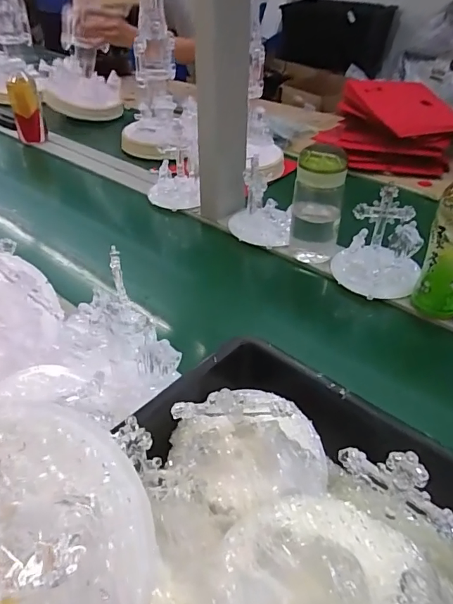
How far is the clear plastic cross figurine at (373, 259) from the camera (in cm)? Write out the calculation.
Edges: (386, 184), (385, 300)
Physical size ≈ 16.5 cm
Apparent size = sqrt((386 - 385)^2 + (300 - 184)^2) = 116 px
Focal length ≈ 460 px
Distance = focal length * physical size / apparent size = 460 * 16.5 / 116 = 65.4 cm
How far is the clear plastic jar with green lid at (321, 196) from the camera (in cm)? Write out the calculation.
Edges: (325, 145), (308, 263)
Physical size ≈ 17.9 cm
Apparent size = sqrt((325 - 308)^2 + (263 - 145)^2) = 119 px
Distance = focal length * physical size / apparent size = 460 * 17.9 / 119 = 69.2 cm
